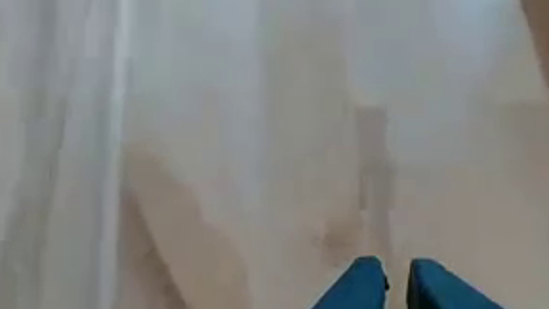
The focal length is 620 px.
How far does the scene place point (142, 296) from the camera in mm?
196

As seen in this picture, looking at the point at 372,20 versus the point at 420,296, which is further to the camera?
the point at 372,20

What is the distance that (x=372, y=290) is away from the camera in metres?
0.087

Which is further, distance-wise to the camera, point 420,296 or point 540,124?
point 540,124

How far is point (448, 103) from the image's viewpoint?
0.791 feet

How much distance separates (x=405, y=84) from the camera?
0.243 meters

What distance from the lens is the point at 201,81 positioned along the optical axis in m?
0.234

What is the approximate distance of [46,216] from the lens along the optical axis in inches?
8.06

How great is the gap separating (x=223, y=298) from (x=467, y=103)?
4.84 inches

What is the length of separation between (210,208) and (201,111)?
0.038 m

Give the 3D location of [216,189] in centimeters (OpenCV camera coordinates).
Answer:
(-1.9, 1.2, 21.4)

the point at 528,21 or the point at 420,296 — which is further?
the point at 528,21

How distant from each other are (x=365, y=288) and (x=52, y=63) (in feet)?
0.580

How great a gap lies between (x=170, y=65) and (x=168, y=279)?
81mm

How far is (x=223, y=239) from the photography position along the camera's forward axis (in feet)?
0.678

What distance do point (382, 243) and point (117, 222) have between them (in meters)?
0.088

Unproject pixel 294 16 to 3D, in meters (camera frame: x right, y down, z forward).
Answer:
(0.009, -0.055, 0.253)

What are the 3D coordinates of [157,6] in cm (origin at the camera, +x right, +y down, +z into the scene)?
(-4.4, -5.6, 24.8)

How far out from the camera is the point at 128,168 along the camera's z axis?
21.5 centimetres

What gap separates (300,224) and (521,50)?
0.422 feet

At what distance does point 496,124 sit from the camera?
239mm
